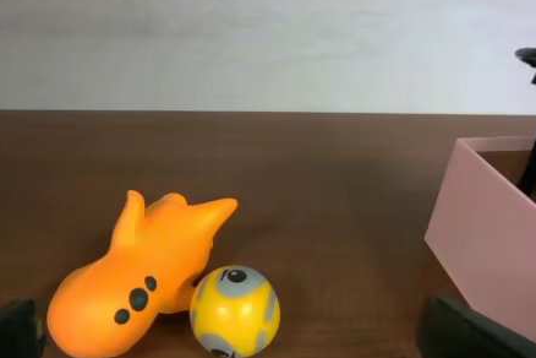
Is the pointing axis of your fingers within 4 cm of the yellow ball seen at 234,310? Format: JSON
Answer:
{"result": false}
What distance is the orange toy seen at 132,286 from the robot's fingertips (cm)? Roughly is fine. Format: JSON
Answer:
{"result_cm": 17}
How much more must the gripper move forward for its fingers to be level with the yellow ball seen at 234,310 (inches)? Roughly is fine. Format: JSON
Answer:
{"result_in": 4}
